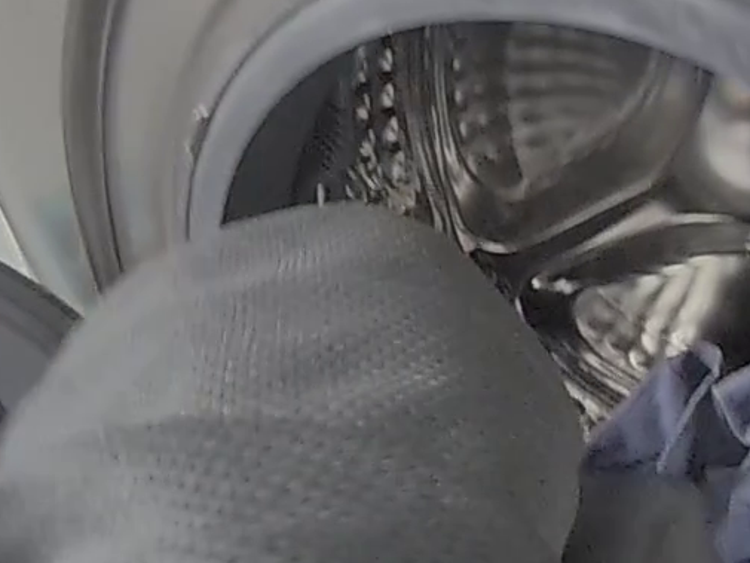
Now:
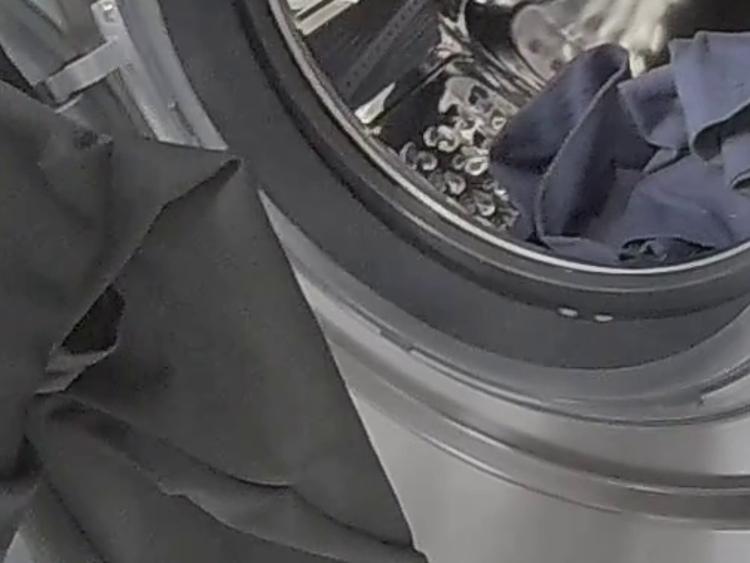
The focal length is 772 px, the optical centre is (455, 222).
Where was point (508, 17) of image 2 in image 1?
[567, 301]
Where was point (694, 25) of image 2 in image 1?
out of view
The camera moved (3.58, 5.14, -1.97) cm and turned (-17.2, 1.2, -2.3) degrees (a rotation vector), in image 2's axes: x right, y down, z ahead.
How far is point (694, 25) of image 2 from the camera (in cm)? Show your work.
Match in image 1: out of view, so can't triangulate
Depth by eye ≈ 52.2 cm
